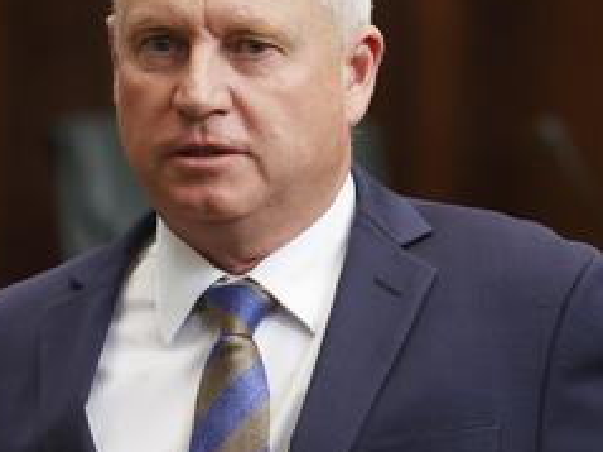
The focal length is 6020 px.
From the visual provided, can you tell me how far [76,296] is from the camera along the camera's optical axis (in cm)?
376

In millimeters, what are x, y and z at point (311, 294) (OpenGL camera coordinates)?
(6, -41, -3656)

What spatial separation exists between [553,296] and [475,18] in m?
6.11

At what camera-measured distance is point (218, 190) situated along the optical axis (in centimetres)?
354

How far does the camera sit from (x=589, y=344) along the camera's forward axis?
11.7ft

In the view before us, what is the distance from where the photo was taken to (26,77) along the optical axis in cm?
953

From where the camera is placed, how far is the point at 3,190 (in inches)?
377

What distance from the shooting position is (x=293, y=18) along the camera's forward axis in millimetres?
3550

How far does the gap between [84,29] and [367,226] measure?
585 cm

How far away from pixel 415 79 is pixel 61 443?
6068 millimetres

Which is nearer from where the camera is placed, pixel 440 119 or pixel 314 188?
pixel 314 188

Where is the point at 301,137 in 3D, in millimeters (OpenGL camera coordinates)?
(0, 52, -3573)

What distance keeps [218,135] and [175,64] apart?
9cm

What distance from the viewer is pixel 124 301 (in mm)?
3773

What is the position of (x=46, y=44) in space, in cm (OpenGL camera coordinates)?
(-40, 29, -952)

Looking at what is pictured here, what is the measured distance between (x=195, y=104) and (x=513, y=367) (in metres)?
0.25

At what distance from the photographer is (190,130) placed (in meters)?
3.52

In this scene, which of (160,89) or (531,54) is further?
(531,54)

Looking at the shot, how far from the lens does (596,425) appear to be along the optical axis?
353cm

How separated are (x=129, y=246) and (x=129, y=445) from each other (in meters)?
0.23

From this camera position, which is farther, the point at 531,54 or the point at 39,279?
the point at 531,54
